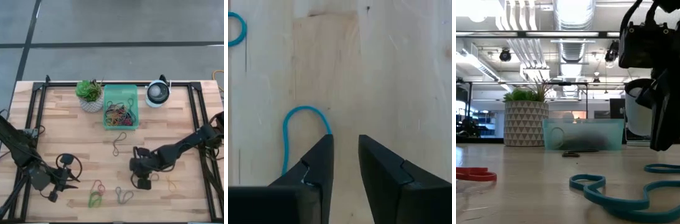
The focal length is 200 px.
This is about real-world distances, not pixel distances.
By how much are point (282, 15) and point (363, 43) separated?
0.193 ft

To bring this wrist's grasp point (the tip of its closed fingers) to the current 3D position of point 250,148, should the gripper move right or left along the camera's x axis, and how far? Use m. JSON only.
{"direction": "left", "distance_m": 0.065}

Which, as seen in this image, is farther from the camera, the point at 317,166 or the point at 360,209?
the point at 360,209

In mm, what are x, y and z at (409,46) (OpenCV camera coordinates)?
(44, -41, 128)

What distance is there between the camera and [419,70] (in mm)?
127

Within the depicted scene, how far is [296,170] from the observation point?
67 mm

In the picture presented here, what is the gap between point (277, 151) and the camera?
0.427 feet

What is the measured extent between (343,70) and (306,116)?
0.126ft

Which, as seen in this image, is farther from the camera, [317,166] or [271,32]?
[271,32]

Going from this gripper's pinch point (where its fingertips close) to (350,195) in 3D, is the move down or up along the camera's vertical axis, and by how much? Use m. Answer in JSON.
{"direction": "down", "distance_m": 0.033}

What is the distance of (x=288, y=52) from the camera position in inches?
5.29

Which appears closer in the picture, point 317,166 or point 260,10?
point 317,166

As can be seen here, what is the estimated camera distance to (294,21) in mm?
136

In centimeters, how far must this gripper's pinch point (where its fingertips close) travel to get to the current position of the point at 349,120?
2.2

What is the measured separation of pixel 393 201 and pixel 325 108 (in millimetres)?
76

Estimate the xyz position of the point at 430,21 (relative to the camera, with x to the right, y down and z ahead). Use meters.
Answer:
(0.056, -0.056, 0.128)

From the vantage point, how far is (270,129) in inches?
5.18

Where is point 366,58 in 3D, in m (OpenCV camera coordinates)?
(0.017, -0.034, 0.130)

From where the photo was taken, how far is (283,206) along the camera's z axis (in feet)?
0.117

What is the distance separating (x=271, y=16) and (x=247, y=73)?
0.043 m

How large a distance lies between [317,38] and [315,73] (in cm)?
2.4

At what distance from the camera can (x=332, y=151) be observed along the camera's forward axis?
8.9 cm

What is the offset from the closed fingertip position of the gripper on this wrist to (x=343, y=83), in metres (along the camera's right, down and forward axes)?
(-0.003, -0.036, 0.020)

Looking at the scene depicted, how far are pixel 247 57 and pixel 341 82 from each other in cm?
6.8

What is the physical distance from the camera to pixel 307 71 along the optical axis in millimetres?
132
